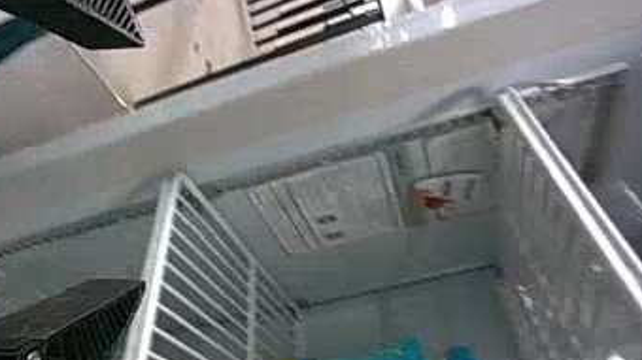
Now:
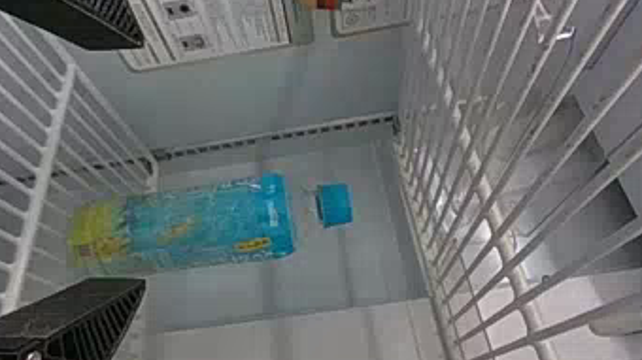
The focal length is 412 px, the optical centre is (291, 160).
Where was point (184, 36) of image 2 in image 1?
[329, 233]
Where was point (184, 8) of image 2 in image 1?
[331, 218]
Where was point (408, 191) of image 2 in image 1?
[519, 333]
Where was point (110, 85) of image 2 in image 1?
[273, 265]
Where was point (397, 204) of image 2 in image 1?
[510, 343]
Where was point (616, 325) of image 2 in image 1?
out of view
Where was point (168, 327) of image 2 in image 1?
out of view
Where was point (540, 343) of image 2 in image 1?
out of view
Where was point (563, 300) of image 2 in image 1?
out of view
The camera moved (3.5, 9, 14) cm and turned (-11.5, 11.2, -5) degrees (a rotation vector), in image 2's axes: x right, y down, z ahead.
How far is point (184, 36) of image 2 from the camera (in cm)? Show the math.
Match in image 1: (329, 233)
Lens distortion: small
Without the rotation = (329, 233) rotated by (11.5, -11.2, 5) degrees = (245, 149)
Parallax in y = 149 - 36 = 113 px
Pixels from centre = 149 - 160 = -11 px
Depth = (focal length * move down - pixels from centre * move ahead) / parallax = (412 * 9 - (-11) * 14) / 113 = (3708 - (-154)) / 113 = 3862 / 113 = 34.2 cm
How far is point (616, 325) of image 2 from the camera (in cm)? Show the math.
Match in image 1: out of view, so can't triangulate
Estimated depth ~ 33.1 cm
